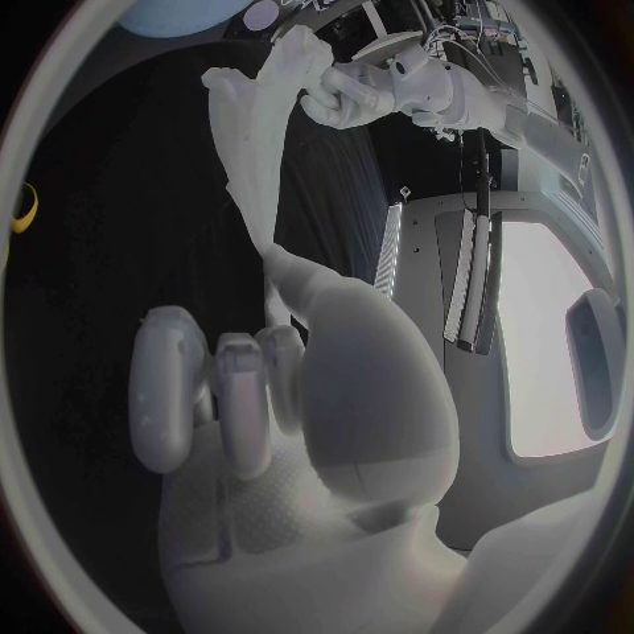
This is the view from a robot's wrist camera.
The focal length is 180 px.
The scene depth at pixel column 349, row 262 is 1.29 metres.
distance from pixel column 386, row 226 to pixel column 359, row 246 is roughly 0.91 metres
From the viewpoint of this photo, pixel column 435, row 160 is 1.63 metres away.
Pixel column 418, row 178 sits 1.90 metres from the camera.
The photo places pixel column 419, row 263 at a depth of 1.56 metres.
